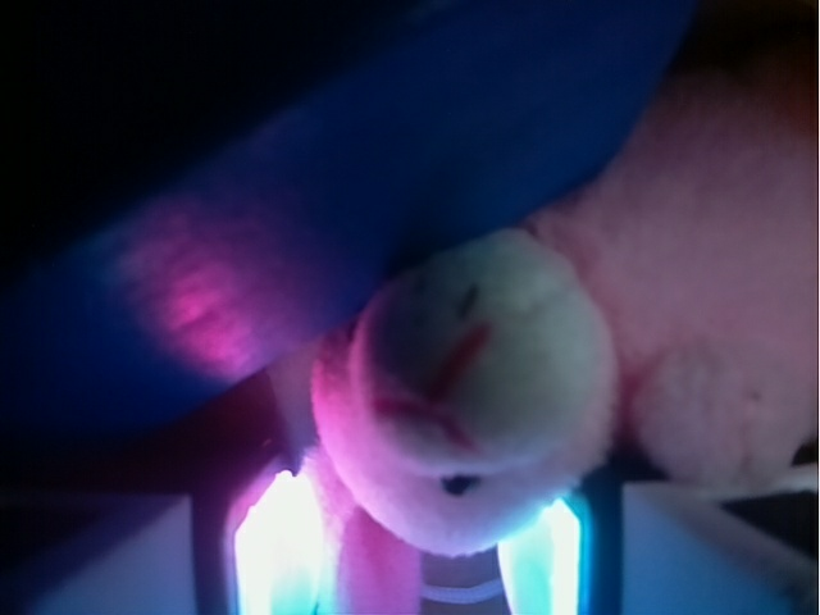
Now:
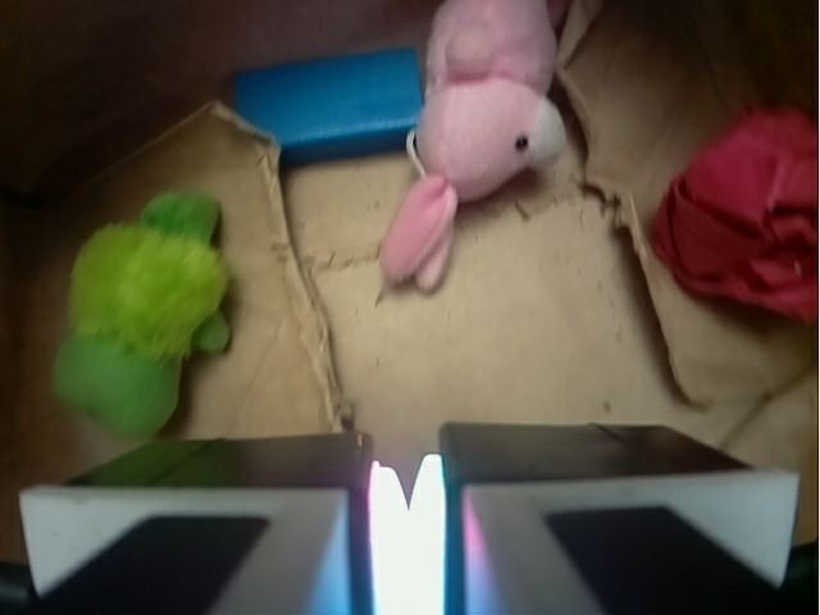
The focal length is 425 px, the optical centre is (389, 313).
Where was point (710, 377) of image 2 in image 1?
out of view
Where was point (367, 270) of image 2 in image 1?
out of view
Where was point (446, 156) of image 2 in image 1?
moved
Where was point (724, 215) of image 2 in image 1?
out of view
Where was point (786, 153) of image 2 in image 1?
out of view
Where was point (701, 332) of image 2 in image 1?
out of view
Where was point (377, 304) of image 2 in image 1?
out of view
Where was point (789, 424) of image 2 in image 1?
out of view
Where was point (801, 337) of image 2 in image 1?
out of view
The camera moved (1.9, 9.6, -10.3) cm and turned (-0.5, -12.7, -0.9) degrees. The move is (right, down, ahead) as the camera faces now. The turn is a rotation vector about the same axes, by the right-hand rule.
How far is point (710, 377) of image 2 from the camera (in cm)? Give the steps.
Match in image 1: out of view, so can't triangulate
Estimated depth: about 11.5 cm
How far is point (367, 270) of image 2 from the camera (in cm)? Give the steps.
Match in image 1: out of view, so can't triangulate
Estimated depth: about 13.4 cm
